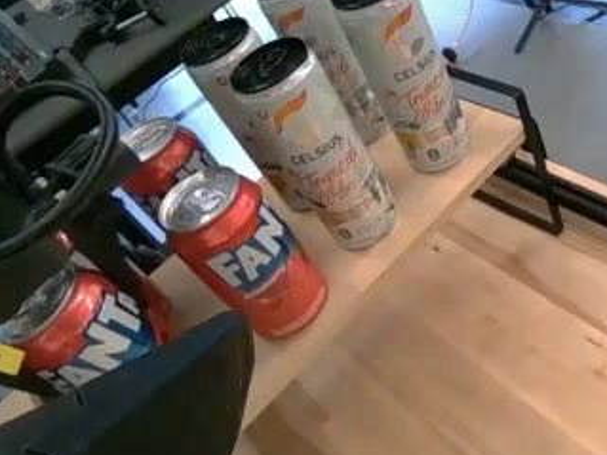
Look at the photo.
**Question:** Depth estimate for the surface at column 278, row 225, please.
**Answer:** About 0.407 meters

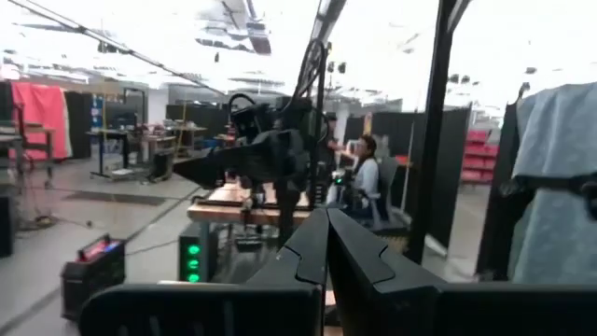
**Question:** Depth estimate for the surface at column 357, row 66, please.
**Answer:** About 4.824 meters

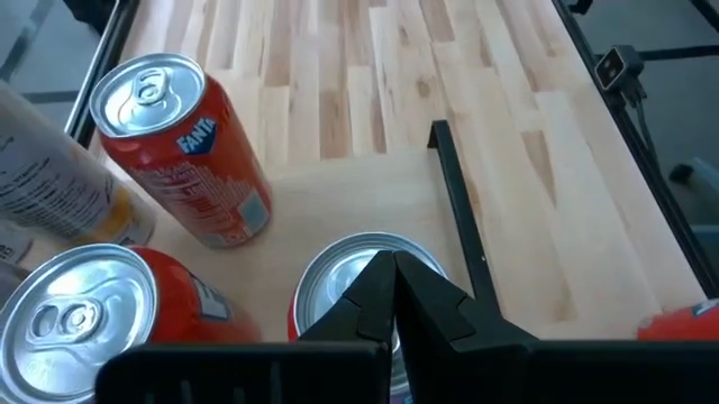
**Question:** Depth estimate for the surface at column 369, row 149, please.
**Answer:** About 0.484 meters

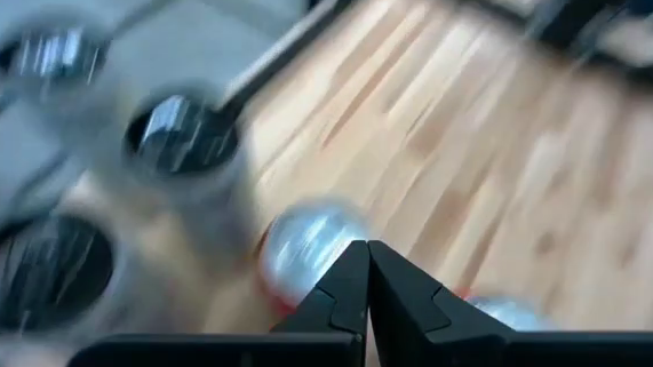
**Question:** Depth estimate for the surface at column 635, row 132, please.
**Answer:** About 0.616 meters

